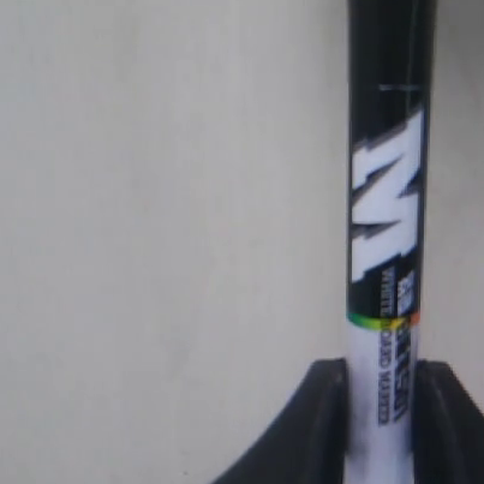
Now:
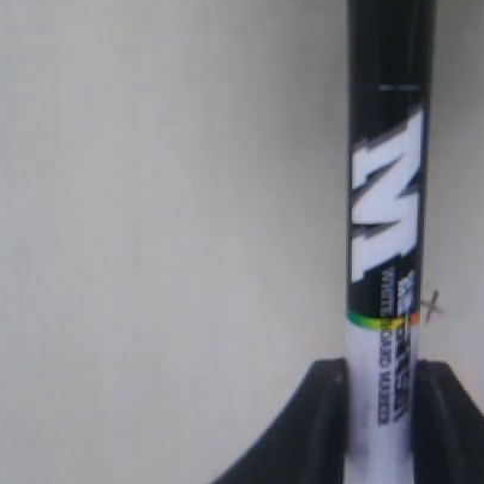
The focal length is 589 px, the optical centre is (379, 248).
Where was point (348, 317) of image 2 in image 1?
moved
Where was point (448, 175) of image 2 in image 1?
out of view
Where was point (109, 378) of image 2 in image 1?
out of view
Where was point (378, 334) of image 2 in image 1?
moved
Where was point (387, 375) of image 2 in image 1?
moved
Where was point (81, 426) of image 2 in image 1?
out of view
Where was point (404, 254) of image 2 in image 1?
moved
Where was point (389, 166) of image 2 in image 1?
moved
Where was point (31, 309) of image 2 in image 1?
out of view
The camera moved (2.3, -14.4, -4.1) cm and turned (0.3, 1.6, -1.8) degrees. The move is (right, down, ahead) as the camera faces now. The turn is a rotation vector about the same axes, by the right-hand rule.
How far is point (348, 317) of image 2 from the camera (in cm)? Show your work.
Same point in image 1: it moved, so can't triangulate
Depth by eye ≈ 10.4 cm
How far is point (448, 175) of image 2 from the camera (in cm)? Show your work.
Same point in image 1: out of view, so can't triangulate
Depth by eye ≈ 14.9 cm
